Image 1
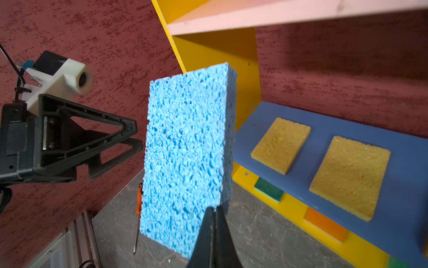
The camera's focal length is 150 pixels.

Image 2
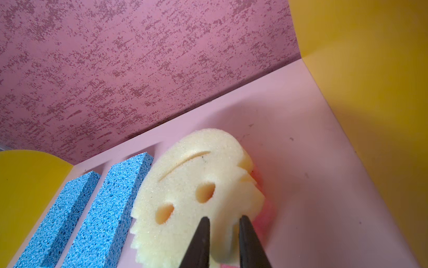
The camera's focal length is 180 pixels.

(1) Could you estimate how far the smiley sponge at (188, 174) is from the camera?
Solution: 13.5 cm
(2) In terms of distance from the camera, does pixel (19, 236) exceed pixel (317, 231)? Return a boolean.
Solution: true
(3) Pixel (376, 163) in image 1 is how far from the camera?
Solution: 24.1 cm
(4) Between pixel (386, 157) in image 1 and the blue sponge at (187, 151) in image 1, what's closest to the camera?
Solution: the blue sponge at (187, 151) in image 1
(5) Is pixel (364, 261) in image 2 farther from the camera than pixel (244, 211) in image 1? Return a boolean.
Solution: false
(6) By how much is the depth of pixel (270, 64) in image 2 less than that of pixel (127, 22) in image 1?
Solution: 15.8 cm
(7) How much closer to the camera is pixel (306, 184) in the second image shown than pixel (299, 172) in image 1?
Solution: 16.0 cm
